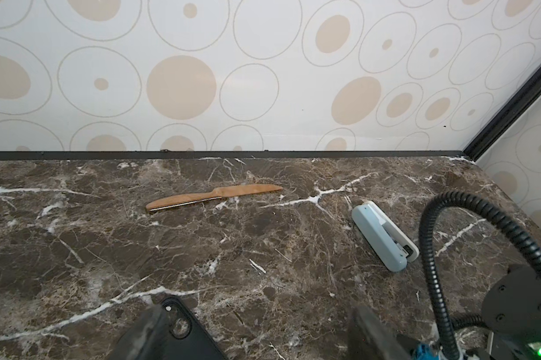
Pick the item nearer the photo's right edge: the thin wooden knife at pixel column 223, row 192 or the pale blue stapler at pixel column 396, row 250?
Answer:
The pale blue stapler.
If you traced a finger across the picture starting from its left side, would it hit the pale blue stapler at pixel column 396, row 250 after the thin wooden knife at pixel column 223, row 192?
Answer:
Yes.
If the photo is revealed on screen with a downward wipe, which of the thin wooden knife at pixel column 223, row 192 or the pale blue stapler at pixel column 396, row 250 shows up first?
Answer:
The thin wooden knife.
